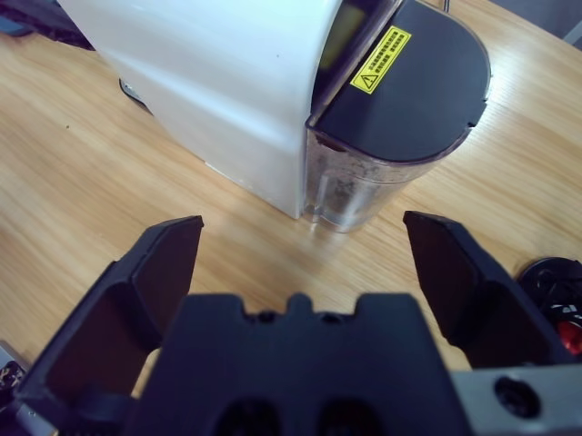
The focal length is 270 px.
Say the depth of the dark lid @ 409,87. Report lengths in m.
Somewhere near 0.136 meters.
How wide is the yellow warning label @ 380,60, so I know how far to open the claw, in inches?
Approximately 0.5 inches.
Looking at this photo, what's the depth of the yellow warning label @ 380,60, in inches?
I'd say 5.5 inches.
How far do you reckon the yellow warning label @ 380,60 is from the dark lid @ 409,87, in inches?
The distance is about 0.8 inches.
